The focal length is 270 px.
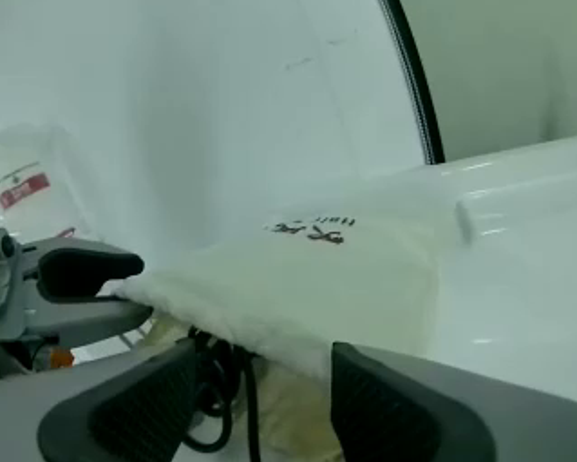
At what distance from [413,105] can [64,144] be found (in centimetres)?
103.4

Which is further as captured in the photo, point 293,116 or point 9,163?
point 9,163

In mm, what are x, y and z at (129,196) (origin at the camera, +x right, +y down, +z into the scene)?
(-446, -92, 686)

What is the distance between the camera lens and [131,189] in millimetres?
665

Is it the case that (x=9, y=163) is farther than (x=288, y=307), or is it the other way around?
(x=9, y=163)

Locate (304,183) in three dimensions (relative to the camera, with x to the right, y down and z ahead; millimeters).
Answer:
(27, -76, 438)

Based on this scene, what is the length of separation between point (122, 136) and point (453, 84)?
728 mm

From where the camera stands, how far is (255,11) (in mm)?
328

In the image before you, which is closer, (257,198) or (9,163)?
(257,198)

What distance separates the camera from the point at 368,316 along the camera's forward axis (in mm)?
177

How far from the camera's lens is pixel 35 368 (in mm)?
143

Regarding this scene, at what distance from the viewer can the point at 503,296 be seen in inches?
8.61

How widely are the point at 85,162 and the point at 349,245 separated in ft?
2.89

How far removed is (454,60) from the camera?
38.3 centimetres

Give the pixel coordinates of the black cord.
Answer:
(254, 452)

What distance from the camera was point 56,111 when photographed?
667 mm

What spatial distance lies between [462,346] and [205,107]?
494 mm

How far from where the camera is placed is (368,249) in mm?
224
